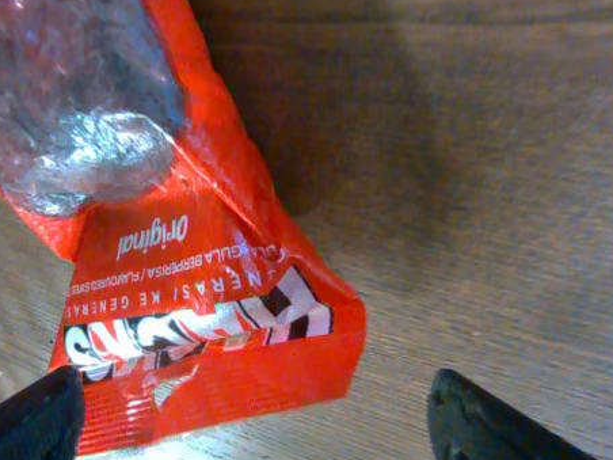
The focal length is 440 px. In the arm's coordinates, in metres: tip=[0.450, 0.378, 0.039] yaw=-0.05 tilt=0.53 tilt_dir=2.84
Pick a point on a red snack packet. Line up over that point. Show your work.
Red snack packet: at (210, 337)
Going straight down, the gripper lands at: (252, 391)
Error right in the image ≈ -0.015 m
Error up in the image ≈ 0.005 m
Image right, in the arm's axes = (cos(yaw), sin(yaw)) = (cos(-0.05), sin(-0.05)) = (0.999, -0.050)
Image up, in the arm's axes = (-sin(yaw), cos(yaw)) = (0.050, 0.999)
Move = error right · image right + error up · image up = -0.015 · (0.999, -0.050) + 0.005 · (0.050, 0.999) = (-0.015, 0.006) m
Target = tip + move = (0.450, 0.378) + (-0.015, 0.006) = (0.435, 0.384) m
Length of the move = √((-0.015)² + 0.006²) = 0.016 m
Already lined up (within 0.02 m)? 0.016 < 0.02, so yes
